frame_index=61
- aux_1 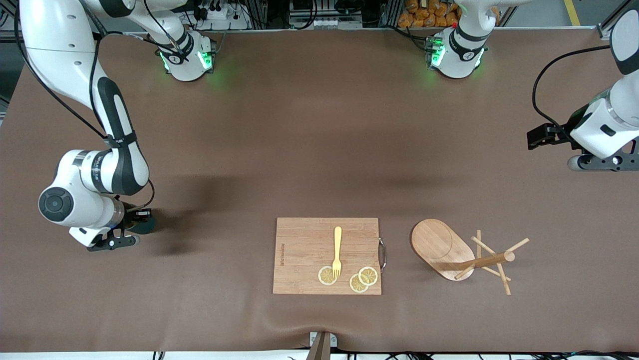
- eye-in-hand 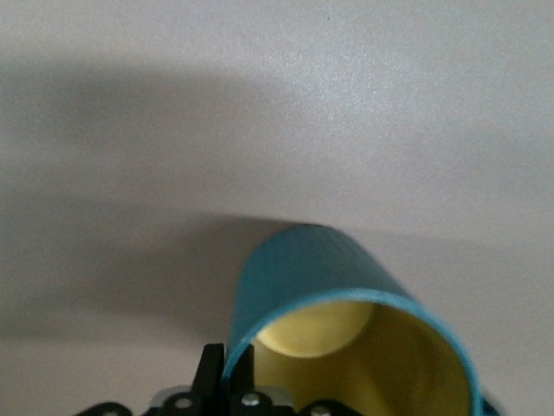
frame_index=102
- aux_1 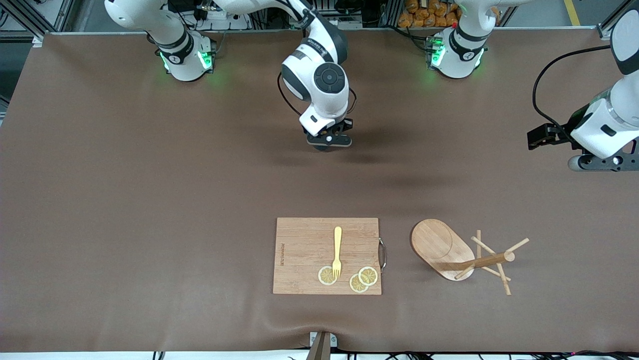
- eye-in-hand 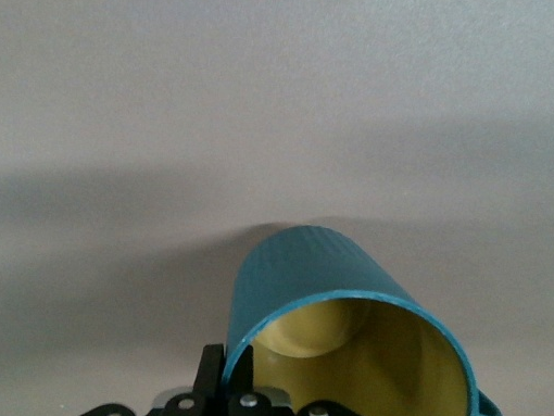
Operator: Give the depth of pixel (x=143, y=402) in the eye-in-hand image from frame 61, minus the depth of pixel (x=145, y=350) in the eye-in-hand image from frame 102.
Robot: -3.6 centimetres
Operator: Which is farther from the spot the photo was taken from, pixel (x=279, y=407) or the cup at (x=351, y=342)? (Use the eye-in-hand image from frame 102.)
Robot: the cup at (x=351, y=342)
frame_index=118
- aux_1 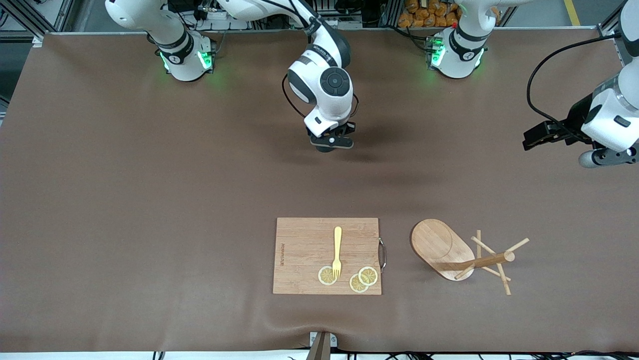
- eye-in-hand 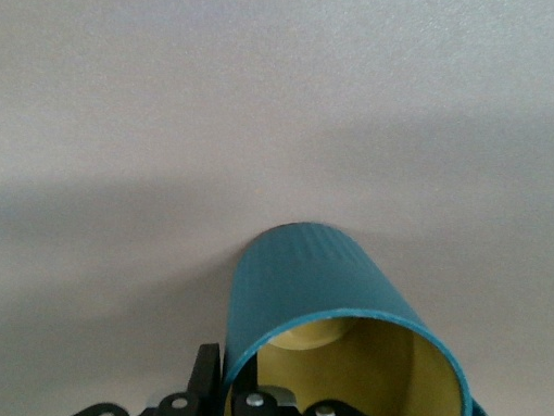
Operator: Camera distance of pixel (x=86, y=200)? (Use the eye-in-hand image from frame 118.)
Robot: 20.5 centimetres
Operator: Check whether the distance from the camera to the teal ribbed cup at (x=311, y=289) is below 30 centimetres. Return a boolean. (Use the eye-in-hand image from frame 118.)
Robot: true
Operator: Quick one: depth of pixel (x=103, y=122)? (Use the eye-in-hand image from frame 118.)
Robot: 19.5 centimetres
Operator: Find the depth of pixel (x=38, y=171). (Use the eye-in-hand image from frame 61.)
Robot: 19.0 centimetres
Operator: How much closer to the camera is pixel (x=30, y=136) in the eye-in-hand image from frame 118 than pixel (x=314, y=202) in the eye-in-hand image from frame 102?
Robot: 4.9 centimetres
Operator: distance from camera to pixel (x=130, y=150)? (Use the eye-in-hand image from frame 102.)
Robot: 23.1 centimetres
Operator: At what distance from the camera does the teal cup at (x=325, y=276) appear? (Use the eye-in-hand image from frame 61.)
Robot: 14.4 centimetres
